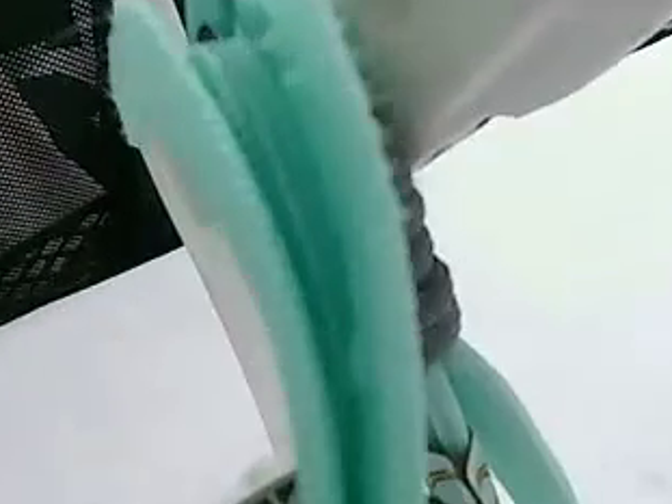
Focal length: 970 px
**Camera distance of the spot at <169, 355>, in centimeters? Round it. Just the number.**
40

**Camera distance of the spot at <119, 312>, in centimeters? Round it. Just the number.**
43

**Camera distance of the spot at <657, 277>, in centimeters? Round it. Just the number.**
38

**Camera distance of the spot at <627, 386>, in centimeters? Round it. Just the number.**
34

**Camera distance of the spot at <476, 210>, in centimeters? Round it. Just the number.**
44

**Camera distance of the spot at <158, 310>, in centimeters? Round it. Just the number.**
43

